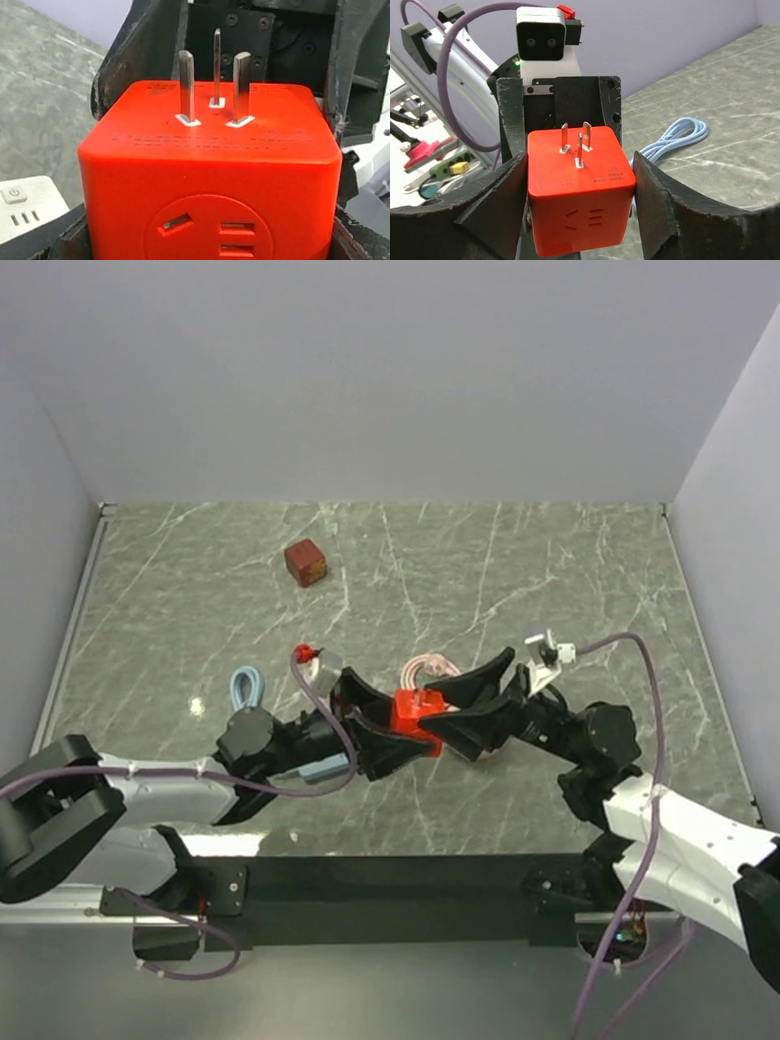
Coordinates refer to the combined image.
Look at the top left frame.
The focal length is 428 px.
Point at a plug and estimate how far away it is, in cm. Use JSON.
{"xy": [210, 212], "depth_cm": 9.3}
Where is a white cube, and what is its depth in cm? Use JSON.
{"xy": [9, 207], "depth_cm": 25.6}
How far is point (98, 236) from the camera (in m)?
0.096
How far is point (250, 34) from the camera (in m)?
0.191
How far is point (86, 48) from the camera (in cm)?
63.0
